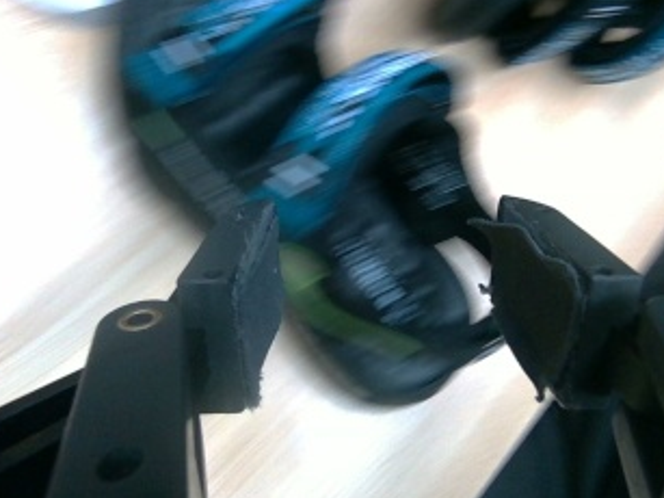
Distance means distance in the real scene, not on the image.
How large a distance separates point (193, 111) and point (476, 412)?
0.560 ft

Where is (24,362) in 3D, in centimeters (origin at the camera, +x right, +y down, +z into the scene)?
(-10.7, 4.0, 16.9)

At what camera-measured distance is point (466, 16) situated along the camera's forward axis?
0.694 feet

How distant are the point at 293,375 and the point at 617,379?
0.135 metres

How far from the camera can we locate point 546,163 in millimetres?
232

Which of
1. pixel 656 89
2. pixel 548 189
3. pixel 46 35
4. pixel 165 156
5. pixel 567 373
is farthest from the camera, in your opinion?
pixel 656 89

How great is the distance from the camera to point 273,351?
19.0 cm

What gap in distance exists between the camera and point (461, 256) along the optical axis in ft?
0.574

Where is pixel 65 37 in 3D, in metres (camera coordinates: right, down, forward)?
(-0.101, -0.081, 0.184)

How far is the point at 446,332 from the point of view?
0.564 ft

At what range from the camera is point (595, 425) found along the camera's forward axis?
0.911 ft

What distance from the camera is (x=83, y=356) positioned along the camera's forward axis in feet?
0.570

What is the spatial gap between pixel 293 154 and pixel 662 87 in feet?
0.770

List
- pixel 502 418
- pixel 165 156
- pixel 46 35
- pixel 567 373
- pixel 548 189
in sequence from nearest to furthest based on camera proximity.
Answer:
pixel 567 373 < pixel 165 156 < pixel 46 35 < pixel 502 418 < pixel 548 189

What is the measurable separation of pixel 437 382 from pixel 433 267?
4.5 cm

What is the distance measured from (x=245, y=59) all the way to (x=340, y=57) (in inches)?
2.43

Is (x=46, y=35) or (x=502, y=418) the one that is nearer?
(x=46, y=35)

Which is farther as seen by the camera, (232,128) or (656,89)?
(656,89)

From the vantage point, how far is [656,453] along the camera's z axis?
0.213 feet

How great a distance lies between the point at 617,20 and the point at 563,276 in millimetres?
192

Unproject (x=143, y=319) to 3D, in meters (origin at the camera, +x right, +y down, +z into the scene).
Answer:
(-0.030, 0.011, 0.077)

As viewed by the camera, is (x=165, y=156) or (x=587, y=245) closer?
(x=587, y=245)

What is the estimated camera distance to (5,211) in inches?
6.80
